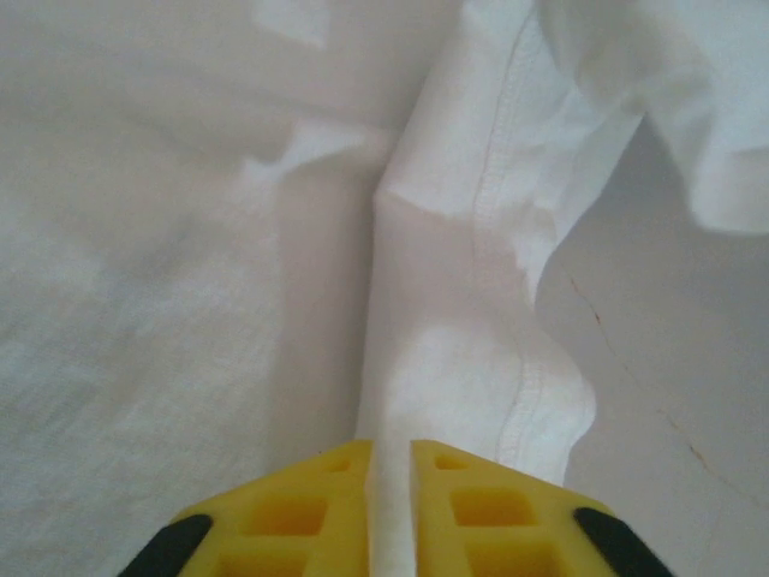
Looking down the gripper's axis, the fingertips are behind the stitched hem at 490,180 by 6.7 cm.
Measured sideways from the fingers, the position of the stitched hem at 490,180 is 2.8 cm right.
